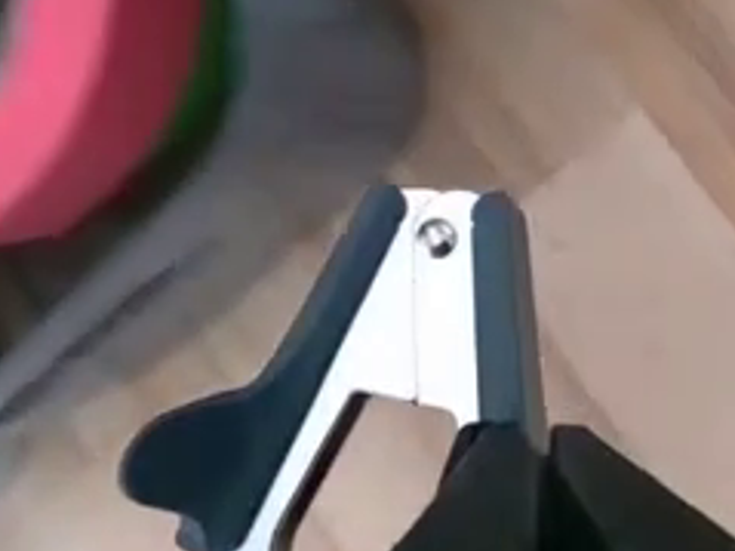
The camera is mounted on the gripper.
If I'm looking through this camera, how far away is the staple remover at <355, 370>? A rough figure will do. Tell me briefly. 12 centimeters or so.
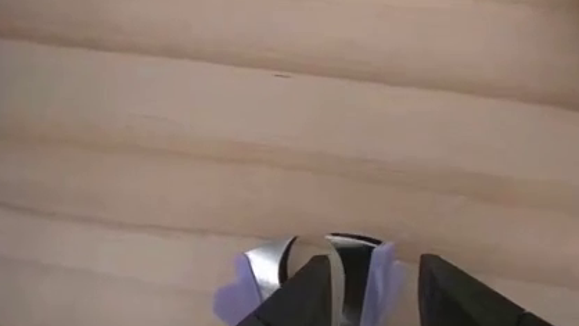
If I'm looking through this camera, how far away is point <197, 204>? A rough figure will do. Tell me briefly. 15 centimeters or so.
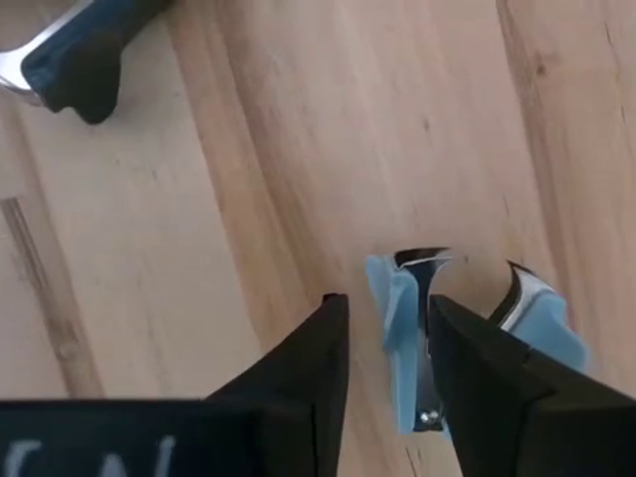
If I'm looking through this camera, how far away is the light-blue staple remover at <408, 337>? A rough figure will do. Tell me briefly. 11 centimeters or so.
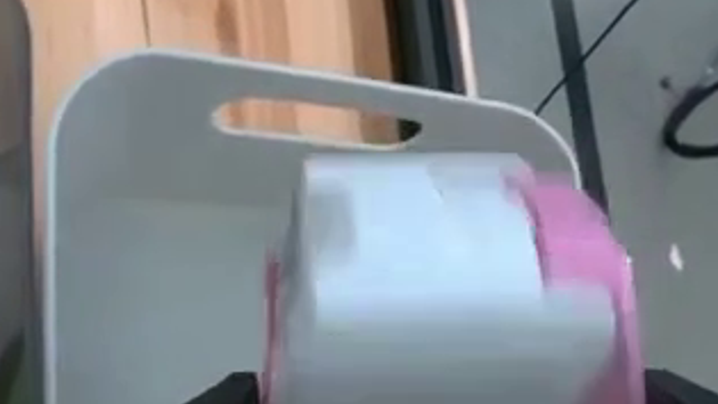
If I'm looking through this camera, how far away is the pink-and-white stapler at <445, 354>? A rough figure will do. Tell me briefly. 8 centimeters or so.
